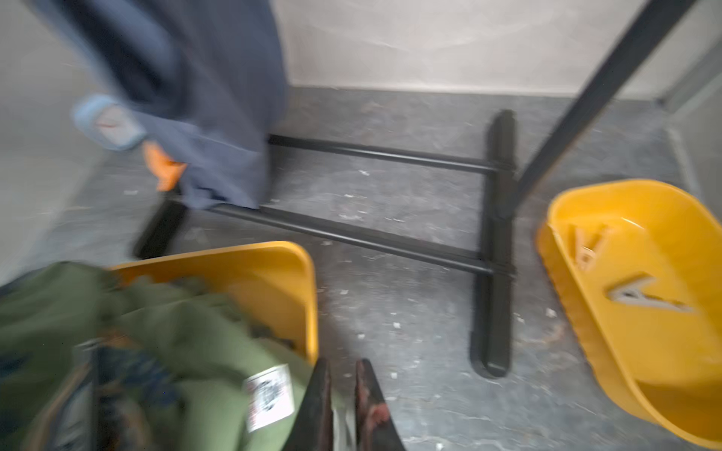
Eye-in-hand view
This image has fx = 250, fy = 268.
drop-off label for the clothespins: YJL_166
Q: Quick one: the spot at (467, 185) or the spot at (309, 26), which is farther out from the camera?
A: The spot at (309, 26).
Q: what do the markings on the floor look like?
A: The grey floor has scattered pale specks and blotches.
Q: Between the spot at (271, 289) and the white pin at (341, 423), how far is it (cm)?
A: 34.0 cm.
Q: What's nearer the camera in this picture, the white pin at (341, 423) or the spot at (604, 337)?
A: The white pin at (341, 423).
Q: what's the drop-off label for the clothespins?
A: The drop-off label for the clothespins is YJL_166.
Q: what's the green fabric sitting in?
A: The green fabric is in a yellow bin.
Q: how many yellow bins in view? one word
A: Two
